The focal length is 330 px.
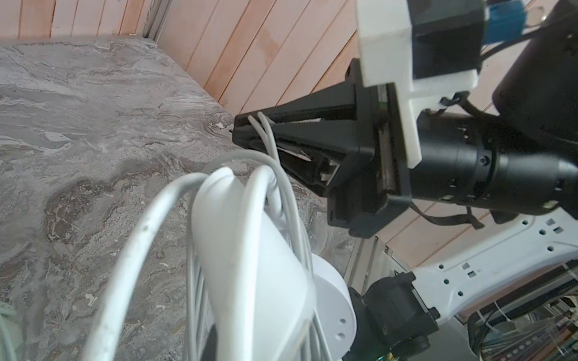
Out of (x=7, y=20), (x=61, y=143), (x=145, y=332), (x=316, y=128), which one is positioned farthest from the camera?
(x=7, y=20)

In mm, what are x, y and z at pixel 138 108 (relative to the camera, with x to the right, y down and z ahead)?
(-297, -132, 603)

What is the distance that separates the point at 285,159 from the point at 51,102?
46.8cm

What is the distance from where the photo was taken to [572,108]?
7.41 inches

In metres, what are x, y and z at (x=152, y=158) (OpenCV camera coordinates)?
(-0.239, -0.035, 0.543)

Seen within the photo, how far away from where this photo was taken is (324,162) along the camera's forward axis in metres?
0.230

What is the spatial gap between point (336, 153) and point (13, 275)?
35.6 cm

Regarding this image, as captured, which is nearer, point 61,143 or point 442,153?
point 442,153

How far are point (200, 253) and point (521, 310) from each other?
0.849 meters

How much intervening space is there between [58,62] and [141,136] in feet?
0.695

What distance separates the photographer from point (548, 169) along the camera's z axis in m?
0.225

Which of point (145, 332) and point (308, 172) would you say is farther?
point (145, 332)

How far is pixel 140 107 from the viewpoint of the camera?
1.996 ft

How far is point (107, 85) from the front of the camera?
58.4 centimetres

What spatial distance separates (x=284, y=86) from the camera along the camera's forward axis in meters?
0.801

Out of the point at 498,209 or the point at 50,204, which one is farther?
the point at 50,204

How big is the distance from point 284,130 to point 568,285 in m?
0.742

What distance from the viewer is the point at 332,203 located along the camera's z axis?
0.788ft

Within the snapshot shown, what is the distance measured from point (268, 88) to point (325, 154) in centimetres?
63.9

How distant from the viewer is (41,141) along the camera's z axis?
16.75 inches

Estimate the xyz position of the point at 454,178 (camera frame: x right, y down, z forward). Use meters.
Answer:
(0.098, -0.002, 0.222)

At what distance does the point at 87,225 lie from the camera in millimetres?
399

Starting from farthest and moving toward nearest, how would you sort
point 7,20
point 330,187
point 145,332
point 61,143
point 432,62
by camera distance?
point 7,20 → point 61,143 → point 145,332 → point 330,187 → point 432,62
